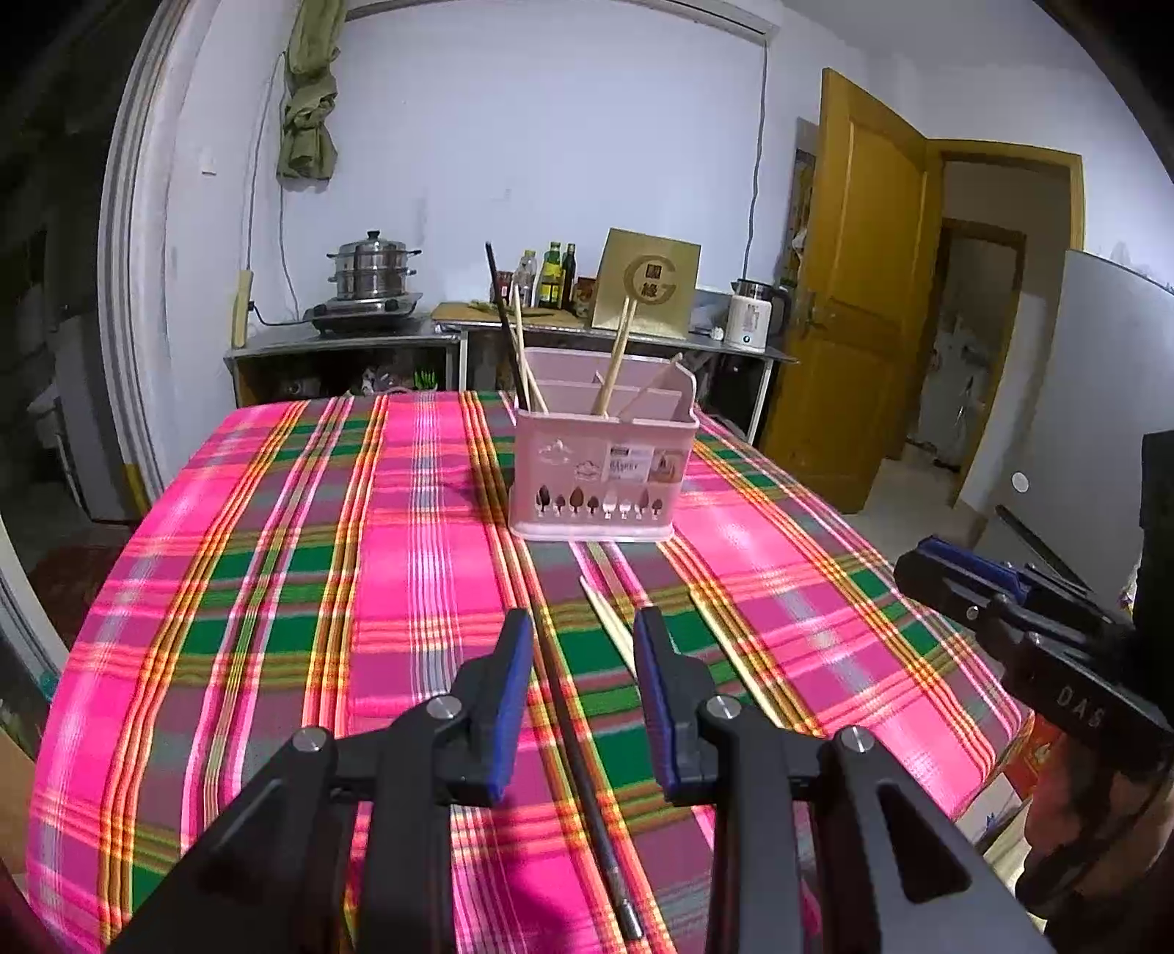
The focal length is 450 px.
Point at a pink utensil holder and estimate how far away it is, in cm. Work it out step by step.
Location: (606, 470)
Endpoints: (598, 541), (610, 351)
Size in the image = sqrt((610 - 598)**2 + (541 - 351)**2) = 190 px
Physical size ~ 16.0 cm
Depth = focal length * physical size / size in the image = 450 * 16.0 / 190 = 37.9 cm
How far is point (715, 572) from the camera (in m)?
0.364
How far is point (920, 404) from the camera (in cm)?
278.0
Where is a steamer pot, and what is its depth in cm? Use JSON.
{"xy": [373, 272], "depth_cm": 112.5}
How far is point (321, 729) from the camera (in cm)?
6.6
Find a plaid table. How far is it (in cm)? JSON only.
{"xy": [294, 588], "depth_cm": 28.2}
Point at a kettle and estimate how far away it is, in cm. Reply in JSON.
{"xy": [753, 320], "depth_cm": 129.9}
